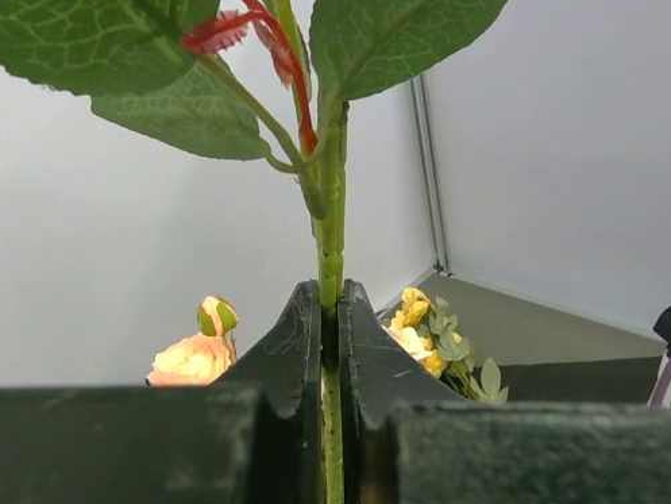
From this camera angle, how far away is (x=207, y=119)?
101 mm

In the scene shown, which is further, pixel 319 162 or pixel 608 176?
pixel 608 176

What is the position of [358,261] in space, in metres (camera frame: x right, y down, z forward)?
(0.045, 0.018, 1.064)

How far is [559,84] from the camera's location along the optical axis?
85.1cm

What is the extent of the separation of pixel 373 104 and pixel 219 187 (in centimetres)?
36.4

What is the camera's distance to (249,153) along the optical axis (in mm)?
107

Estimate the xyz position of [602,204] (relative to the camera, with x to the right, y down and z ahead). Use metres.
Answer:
(0.457, -0.081, 0.899)

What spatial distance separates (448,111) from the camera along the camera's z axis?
103.5cm

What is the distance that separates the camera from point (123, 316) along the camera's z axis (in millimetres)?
744

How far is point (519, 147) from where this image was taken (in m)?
0.965

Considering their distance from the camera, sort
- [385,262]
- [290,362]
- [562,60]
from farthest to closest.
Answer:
[385,262] → [562,60] → [290,362]

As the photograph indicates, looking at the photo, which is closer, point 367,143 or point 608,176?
point 608,176

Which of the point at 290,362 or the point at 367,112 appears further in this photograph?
the point at 367,112

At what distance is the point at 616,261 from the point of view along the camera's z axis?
0.929 meters

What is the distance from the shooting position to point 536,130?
0.921 metres

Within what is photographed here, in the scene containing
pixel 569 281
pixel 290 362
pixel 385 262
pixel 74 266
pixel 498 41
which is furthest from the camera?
pixel 385 262

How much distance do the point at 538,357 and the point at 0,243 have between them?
2.708ft

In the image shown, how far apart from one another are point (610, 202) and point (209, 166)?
66.3 centimetres

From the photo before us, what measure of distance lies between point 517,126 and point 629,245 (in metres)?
0.280

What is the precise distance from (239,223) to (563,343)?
0.597m

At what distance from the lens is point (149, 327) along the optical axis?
775 millimetres

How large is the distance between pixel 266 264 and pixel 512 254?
0.519m

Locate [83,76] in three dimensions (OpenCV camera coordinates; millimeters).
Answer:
(-39, -27, 80)
